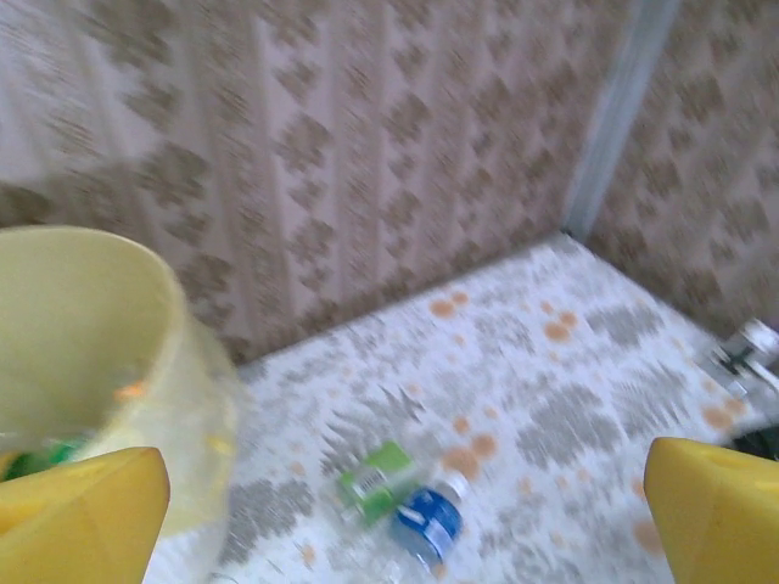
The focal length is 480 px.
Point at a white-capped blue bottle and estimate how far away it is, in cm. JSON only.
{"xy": [426, 528], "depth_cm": 45.3}
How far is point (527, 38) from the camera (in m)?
0.62
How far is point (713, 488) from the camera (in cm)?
7.3
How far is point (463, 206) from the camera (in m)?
0.76
